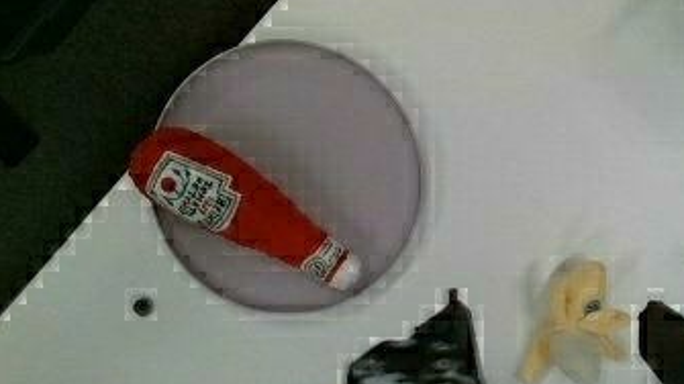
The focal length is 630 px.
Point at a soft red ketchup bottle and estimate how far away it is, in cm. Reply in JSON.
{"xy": [239, 209], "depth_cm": 53.5}
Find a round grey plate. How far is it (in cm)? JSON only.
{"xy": [346, 121], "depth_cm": 60.1}
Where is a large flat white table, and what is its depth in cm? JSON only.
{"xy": [564, 139], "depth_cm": 60.7}
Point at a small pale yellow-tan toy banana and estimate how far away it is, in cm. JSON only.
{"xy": [572, 321], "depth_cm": 60.4}
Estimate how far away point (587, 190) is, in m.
0.606
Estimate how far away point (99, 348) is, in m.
0.590
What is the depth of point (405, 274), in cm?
60.1
